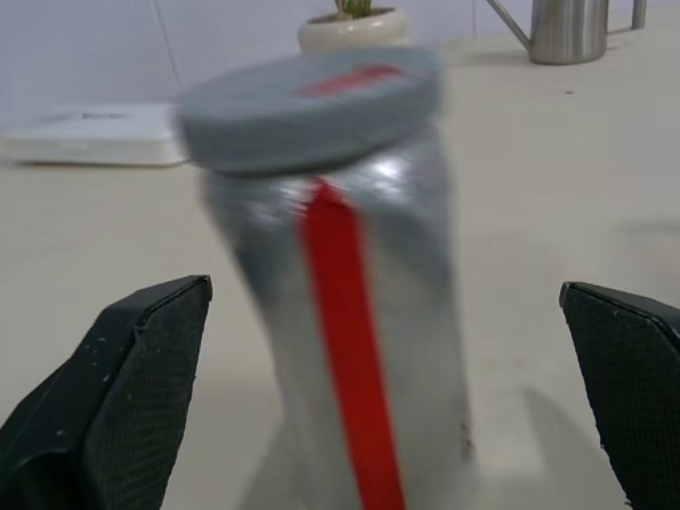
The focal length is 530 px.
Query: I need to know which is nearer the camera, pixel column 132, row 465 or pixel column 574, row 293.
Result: pixel column 132, row 465
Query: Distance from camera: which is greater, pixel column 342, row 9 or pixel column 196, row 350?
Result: pixel column 342, row 9
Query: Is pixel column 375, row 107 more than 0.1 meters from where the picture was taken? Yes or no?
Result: No.
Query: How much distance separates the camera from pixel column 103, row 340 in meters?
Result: 0.071
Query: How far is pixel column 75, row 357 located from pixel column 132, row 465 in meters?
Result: 0.016
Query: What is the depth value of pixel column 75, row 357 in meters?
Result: 0.068
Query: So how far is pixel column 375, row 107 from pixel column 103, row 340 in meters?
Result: 0.050
